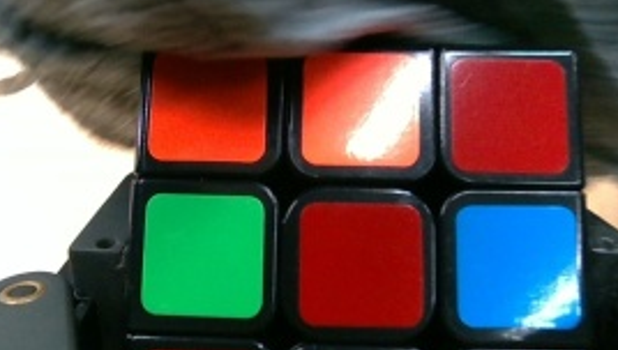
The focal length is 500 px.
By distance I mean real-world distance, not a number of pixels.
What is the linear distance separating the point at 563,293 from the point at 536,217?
1.1cm

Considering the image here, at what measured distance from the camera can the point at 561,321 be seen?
7.1cm

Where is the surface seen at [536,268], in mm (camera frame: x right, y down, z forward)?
(32, 13, 72)

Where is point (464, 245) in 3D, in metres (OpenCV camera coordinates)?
(0.022, 0.010, 0.072)

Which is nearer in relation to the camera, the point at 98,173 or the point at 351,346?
the point at 351,346

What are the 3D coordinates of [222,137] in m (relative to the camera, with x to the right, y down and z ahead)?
(-0.013, -0.006, 0.074)

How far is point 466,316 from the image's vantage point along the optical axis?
70mm

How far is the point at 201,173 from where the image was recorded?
0.073 meters

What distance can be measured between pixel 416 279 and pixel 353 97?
28 millimetres

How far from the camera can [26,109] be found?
1.334 feet

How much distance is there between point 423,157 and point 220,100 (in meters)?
0.031

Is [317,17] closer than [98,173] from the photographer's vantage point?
Yes

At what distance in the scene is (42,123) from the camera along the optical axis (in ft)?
1.268

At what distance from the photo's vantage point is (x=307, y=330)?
0.230ft

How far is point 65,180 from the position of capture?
32.3 cm

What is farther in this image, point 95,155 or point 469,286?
point 95,155

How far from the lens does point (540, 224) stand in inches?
2.87

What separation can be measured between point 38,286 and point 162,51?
0.131 feet

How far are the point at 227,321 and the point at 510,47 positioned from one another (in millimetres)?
58

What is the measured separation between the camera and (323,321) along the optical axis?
70mm

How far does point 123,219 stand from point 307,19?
45 mm
